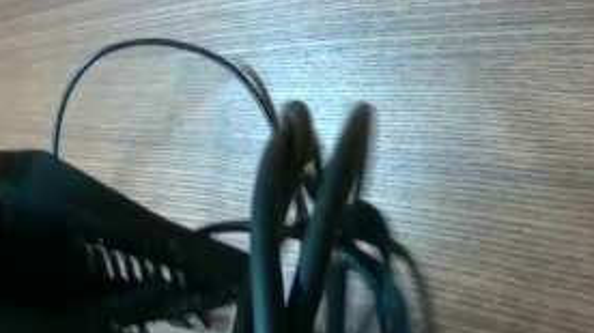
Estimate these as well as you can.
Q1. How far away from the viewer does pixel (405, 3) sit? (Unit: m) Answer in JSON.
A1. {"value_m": 0.310}

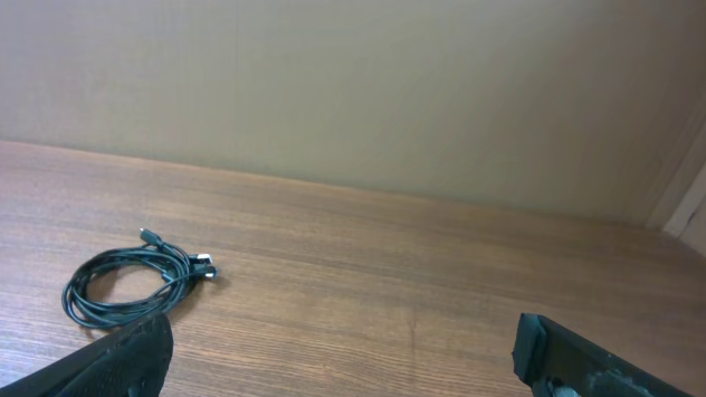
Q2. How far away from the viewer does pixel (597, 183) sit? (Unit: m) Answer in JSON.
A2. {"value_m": 0.619}

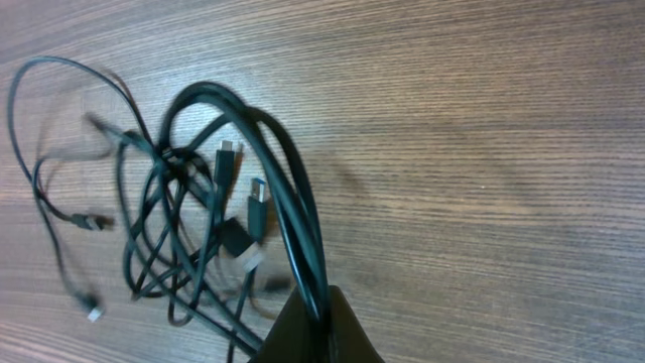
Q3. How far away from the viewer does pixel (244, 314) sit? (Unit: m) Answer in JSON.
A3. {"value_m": 0.231}

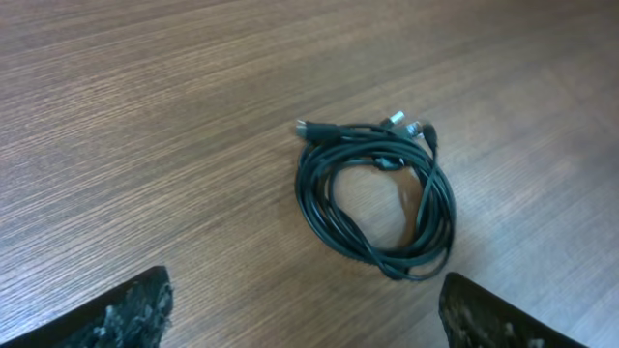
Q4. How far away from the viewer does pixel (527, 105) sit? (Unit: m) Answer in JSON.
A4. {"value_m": 0.309}

